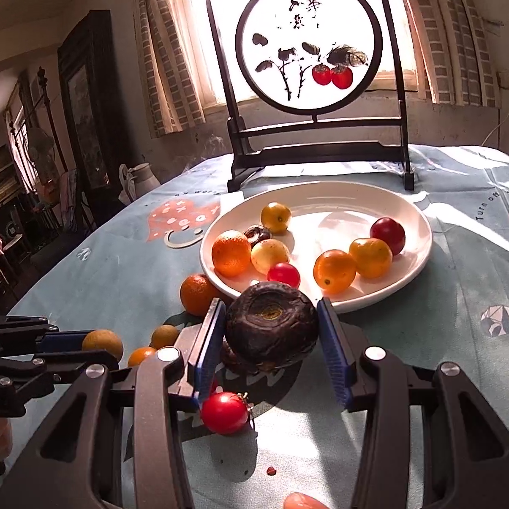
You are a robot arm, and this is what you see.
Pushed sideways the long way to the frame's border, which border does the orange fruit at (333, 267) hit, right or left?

left

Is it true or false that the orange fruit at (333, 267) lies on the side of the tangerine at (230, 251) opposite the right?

false

